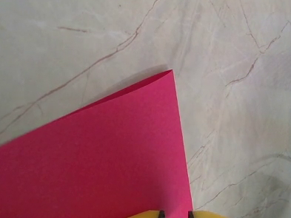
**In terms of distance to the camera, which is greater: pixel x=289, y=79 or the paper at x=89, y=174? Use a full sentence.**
Depth comparison of pixel x=289, y=79 and the paper at x=89, y=174: the farther is pixel x=289, y=79.

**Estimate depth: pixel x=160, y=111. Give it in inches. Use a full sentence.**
Along the camera's viewing axis, pixel x=160, y=111 is 3.5 inches out.

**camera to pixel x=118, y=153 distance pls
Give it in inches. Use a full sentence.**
Pixel x=118, y=153 lies at roughly 3.2 inches from the camera.

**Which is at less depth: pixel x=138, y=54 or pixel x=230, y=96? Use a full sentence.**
Weighing pixel x=138, y=54 against pixel x=230, y=96 for camera distance, the nearer is pixel x=138, y=54.

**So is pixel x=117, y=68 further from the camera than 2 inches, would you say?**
yes

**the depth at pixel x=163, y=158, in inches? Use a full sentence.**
The camera is separated from pixel x=163, y=158 by 3.7 inches.

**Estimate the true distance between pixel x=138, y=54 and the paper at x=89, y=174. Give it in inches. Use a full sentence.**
As the crow flies, pixel x=138, y=54 to the paper at x=89, y=174 is 1.4 inches.

